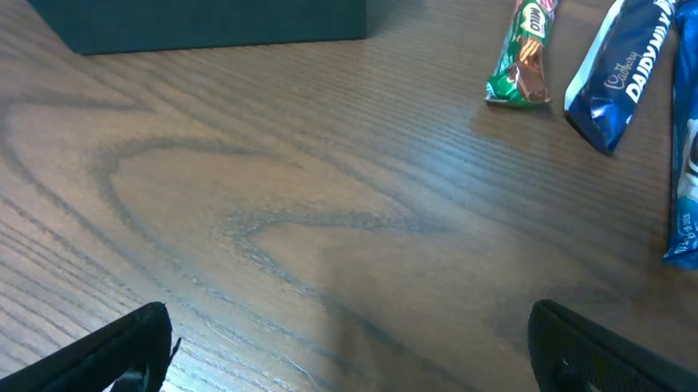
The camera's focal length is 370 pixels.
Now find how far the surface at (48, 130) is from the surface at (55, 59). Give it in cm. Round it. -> 6 centimeters
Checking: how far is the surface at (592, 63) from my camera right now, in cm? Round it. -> 22 centimeters
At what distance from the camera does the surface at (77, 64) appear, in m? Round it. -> 0.25 meters
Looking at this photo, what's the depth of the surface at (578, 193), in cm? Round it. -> 19 centimeters
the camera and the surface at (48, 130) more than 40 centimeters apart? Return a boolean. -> false
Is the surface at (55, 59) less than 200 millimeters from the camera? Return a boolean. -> false
